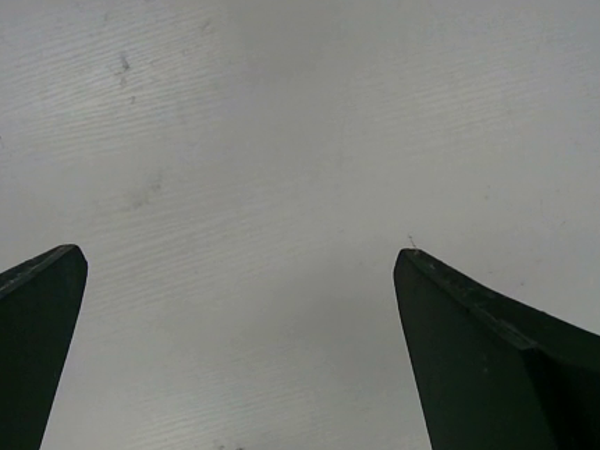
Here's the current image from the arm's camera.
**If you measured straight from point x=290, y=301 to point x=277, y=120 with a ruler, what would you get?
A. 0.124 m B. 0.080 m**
A. 0.124 m

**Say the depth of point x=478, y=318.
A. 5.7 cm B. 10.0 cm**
B. 10.0 cm

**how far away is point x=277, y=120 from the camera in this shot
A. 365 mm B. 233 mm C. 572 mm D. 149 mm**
A. 365 mm

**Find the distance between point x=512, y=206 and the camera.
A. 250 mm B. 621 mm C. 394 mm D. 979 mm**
C. 394 mm

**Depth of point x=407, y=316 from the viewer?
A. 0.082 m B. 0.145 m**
B. 0.145 m

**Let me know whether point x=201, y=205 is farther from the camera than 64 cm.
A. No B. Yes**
A. No

